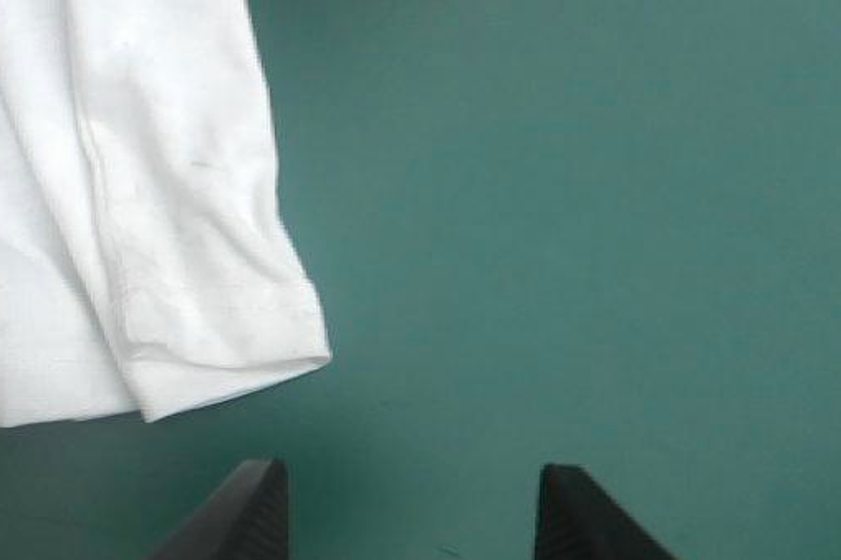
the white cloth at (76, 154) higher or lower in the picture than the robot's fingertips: Higher
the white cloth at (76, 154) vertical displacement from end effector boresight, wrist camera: Up: 3.0 cm
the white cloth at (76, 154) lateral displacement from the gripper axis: Left: 9.6 cm
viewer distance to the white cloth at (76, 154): 23.7 cm
